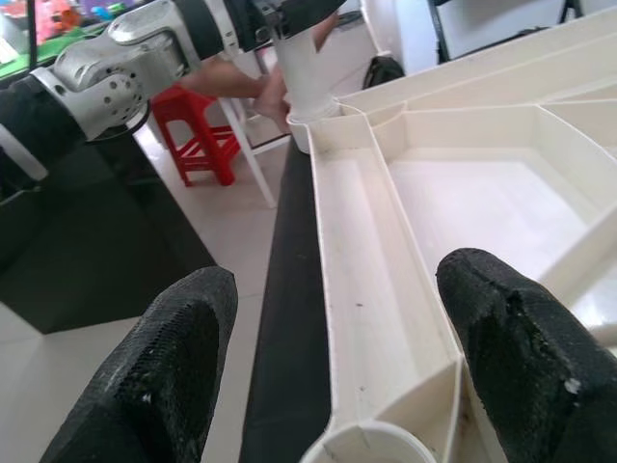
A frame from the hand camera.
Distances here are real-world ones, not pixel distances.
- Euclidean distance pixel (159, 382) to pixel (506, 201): 25 centimeters.
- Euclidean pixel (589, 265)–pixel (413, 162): 17 centimeters.
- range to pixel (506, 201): 26 centimeters.
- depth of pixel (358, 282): 24 centimeters.
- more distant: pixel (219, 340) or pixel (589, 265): Pixel (589, 265).
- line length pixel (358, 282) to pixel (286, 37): 24 centimeters.
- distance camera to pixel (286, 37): 35 centimeters.
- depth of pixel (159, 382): 6 centimeters.
